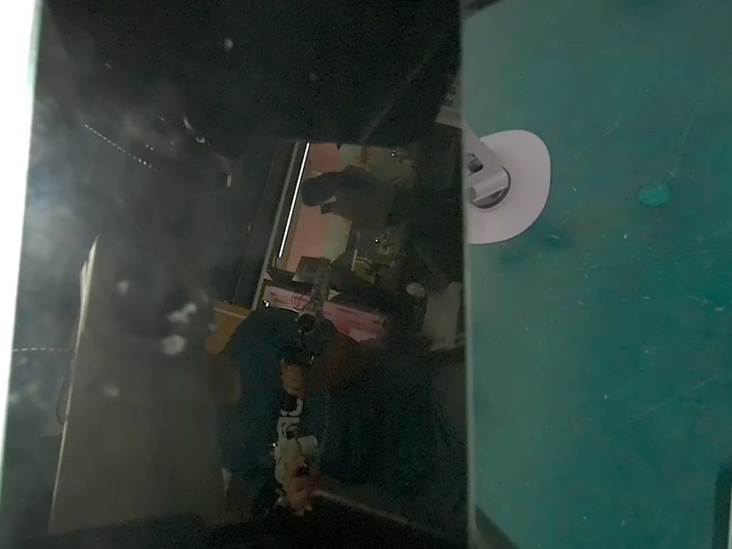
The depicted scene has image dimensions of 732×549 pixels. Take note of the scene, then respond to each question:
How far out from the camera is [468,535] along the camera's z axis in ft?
0.275

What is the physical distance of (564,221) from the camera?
1.146 ft

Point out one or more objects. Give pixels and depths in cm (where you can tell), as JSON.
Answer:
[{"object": "dark screen", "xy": [233, 277]}, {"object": "lilac phone stand", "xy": [509, 187], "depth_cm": 37.8}]

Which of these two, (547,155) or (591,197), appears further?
(547,155)

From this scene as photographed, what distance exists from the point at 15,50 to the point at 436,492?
1.598 feet

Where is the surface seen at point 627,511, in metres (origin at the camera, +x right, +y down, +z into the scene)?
(0.125, 0.111, 0.292)

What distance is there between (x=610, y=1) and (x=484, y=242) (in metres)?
0.171

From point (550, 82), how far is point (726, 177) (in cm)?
12.5

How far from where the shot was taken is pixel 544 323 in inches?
13.42

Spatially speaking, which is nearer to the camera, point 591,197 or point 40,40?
point 40,40

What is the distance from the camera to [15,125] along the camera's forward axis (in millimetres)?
371

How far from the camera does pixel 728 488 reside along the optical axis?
273 millimetres

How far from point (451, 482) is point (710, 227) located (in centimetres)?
27.8

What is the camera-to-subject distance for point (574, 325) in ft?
1.083

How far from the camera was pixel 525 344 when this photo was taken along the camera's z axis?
0.345m

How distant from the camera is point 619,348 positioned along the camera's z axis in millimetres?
313

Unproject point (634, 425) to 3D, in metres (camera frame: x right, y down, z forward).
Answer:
(0.133, 0.073, 0.300)

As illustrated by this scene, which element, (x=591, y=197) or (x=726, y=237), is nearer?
(x=726, y=237)
